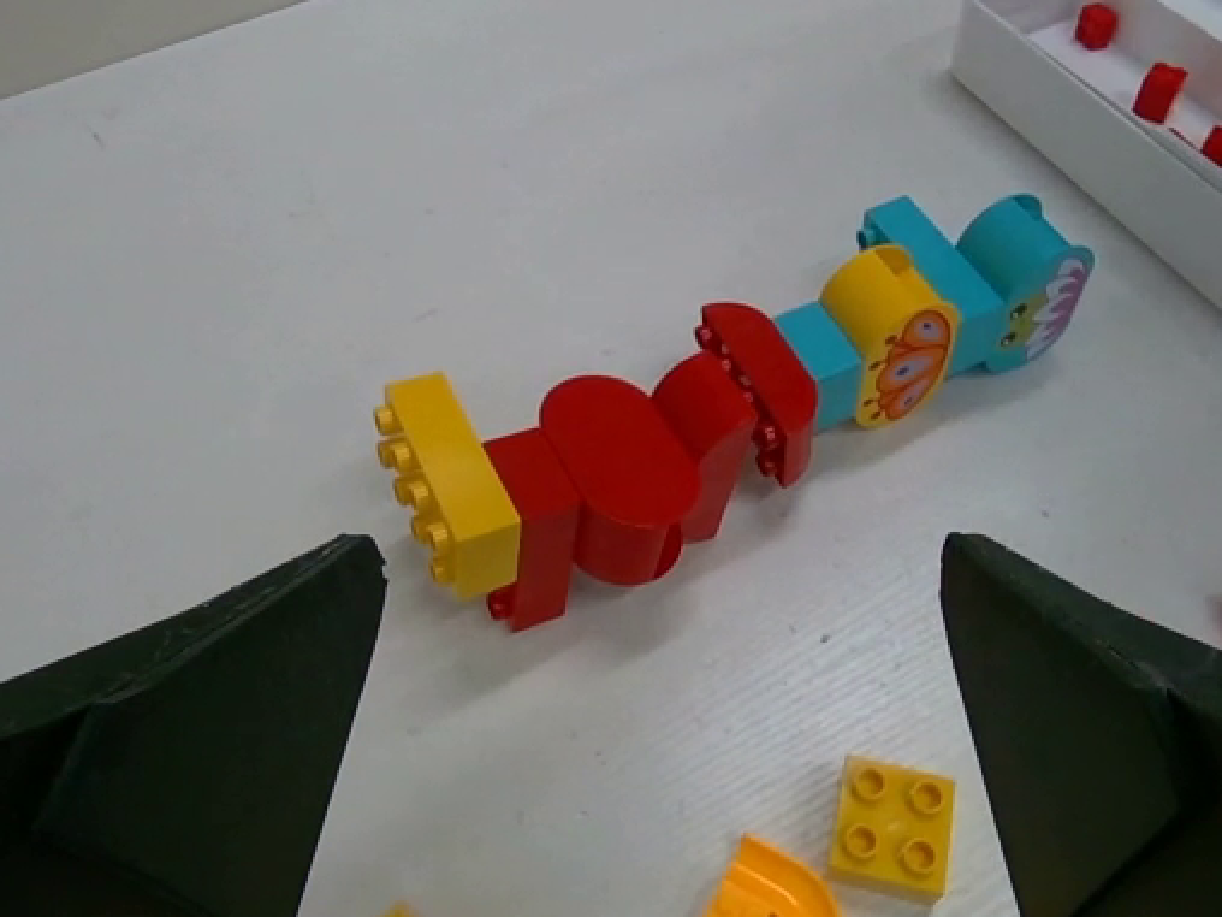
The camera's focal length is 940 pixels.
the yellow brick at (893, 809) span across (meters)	0.031
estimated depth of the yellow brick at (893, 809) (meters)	0.261
